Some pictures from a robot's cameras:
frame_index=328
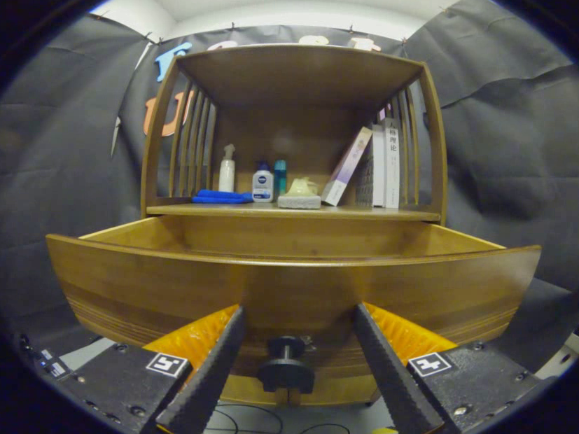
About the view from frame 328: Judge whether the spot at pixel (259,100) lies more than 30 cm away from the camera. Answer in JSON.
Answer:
{"result": true}
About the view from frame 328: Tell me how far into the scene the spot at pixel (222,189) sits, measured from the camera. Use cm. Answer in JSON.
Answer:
{"result_cm": 63.4}
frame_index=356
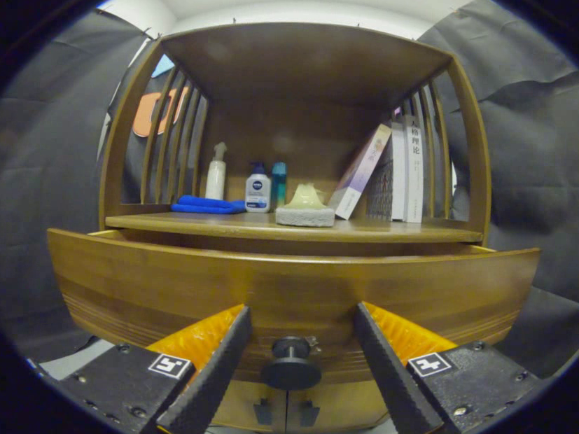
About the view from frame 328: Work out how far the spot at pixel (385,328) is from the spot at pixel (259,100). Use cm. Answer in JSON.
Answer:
{"result_cm": 71.5}
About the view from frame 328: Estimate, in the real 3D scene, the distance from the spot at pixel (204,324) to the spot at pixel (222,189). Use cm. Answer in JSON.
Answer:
{"result_cm": 56.4}
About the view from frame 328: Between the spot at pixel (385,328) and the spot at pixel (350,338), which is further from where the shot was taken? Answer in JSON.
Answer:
{"result": "spot at pixel (350,338)"}
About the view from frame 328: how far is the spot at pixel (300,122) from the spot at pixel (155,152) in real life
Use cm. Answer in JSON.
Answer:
{"result_cm": 46.5}
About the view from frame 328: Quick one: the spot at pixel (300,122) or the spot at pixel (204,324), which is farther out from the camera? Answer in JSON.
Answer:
{"result": "spot at pixel (300,122)"}
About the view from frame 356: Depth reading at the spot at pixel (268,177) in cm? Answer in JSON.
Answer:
{"result_cm": 59.2}
